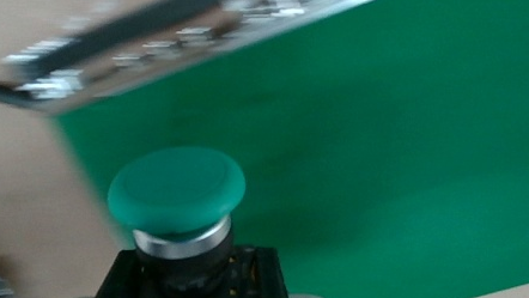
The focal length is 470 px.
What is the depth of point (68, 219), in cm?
29.0
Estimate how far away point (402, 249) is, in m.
0.200
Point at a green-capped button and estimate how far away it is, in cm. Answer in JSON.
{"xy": [174, 190], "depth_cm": 12.8}
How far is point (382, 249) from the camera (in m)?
0.201
